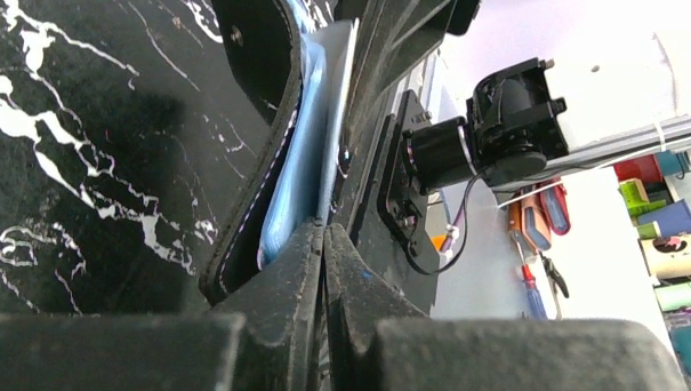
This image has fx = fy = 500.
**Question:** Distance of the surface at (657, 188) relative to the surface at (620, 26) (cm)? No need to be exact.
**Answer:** 282 cm

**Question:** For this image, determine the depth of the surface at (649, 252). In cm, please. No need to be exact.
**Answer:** 271 cm

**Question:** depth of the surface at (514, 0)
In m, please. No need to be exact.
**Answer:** 0.65 m

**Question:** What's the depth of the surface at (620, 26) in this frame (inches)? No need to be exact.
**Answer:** 25 in

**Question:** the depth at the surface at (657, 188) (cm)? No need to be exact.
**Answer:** 301 cm

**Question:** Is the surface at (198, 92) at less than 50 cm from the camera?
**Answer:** Yes

